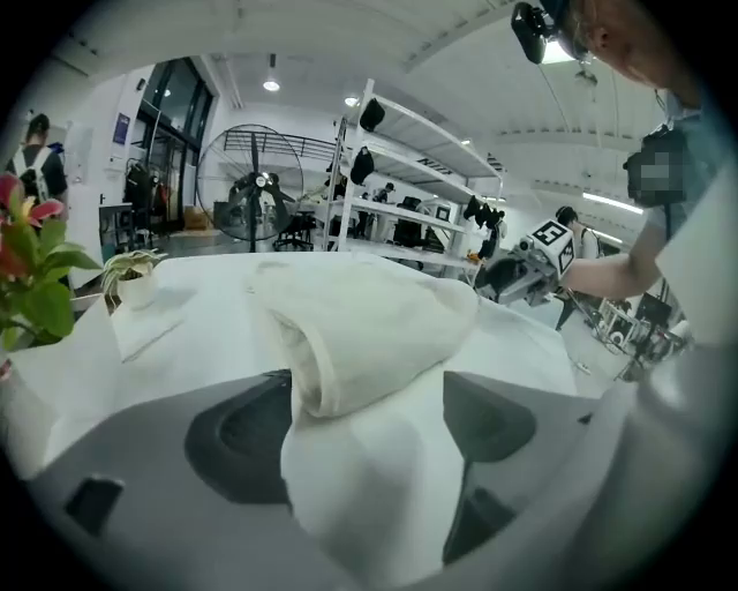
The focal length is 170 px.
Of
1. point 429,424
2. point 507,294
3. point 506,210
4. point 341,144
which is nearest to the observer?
point 429,424

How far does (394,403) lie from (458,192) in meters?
2.188

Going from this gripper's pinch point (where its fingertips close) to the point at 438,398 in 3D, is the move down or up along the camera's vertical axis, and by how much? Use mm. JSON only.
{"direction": "down", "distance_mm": 37}

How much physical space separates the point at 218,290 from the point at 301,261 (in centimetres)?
24.3

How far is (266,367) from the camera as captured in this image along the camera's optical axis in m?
0.128

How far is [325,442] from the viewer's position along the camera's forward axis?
85 millimetres

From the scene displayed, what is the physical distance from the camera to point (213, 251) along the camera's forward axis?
76.99 inches

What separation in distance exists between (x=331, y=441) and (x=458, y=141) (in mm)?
2154

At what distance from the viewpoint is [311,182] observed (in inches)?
224.70

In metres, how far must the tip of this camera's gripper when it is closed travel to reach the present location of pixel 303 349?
0.083

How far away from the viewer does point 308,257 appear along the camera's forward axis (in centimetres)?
49.6

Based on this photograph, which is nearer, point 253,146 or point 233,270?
point 233,270

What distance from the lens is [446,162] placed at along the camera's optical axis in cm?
182.6

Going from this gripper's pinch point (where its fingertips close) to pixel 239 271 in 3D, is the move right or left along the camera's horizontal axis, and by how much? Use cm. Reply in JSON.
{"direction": "left", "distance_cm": 27.1}

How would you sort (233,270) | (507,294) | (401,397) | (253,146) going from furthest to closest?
(253,146), (233,270), (507,294), (401,397)

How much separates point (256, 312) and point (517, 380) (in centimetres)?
32.3

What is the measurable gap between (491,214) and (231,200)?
251.6 centimetres

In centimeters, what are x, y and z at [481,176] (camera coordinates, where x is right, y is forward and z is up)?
(153.7, 185.7, 156.7)

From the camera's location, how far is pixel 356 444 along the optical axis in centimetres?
8.7

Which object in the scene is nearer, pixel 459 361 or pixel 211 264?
pixel 459 361

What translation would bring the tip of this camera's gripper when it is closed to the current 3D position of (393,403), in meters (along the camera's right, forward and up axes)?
(0.012, 0.010, -0.033)

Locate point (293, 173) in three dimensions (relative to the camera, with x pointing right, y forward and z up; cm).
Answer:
(-56.9, 112.2, 90.0)

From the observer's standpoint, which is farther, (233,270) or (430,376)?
(233,270)

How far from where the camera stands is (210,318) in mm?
164

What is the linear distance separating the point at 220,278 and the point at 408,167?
5.354 feet

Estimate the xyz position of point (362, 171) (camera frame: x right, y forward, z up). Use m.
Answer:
(-0.037, 1.060, 0.827)

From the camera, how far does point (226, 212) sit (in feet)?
2.765
